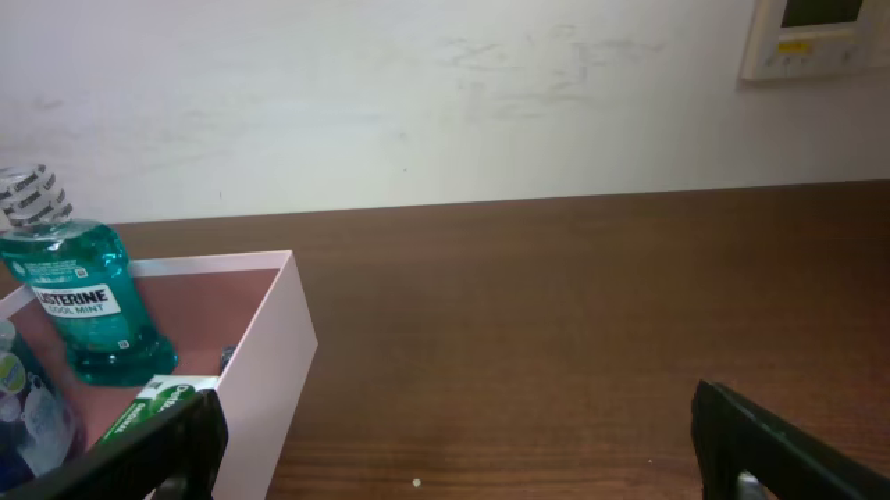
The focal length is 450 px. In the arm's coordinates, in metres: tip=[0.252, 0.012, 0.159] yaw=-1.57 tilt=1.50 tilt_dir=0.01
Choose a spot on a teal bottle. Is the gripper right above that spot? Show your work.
Teal bottle: pixel (63, 252)
Spot straight below the gripper: below the image
Error right in the image ≈ -0.252 m
Error up in the image ≈ 0.185 m
Image right, in the arm's axes = (cos(yaw), sin(yaw)) = (cos(-1.57), sin(-1.57)) = (0.001, -1.000)
Image up, in the arm's axes = (-sin(yaw), cos(yaw)) = (1.000, 0.001)
Move = error right × image right + error up × image up = -0.252 × (0.001, -1.000) + 0.185 × (1.000, 0.001) = (0.185, 0.252) m
New position = tip + move = (0.252, 0.012) + (0.185, 0.252) = (0.437, 0.264) m
Length of the move = √(0.185² + 0.252²) = 0.313 m
Lined up (within 0.02 m)? 0.313 ≥ 0.02, so no
